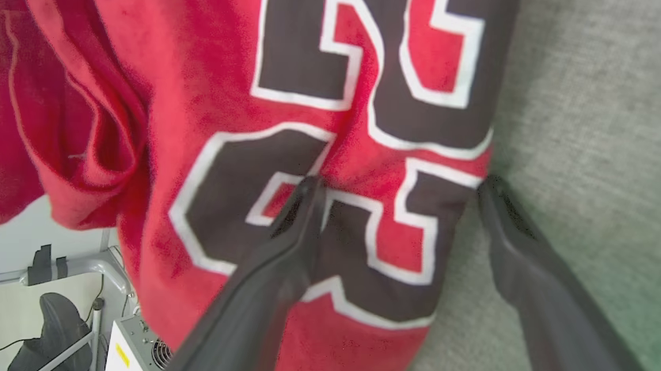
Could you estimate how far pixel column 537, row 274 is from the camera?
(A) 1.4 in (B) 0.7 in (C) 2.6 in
(C)
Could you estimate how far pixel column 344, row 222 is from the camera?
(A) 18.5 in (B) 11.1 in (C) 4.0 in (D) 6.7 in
(C)
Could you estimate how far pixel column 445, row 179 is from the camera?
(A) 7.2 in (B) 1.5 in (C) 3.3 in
(C)
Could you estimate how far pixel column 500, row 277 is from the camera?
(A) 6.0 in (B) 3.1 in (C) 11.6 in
(B)
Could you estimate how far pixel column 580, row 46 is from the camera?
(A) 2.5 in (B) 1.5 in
(A)
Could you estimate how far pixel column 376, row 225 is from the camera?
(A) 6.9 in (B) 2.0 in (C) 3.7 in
(C)
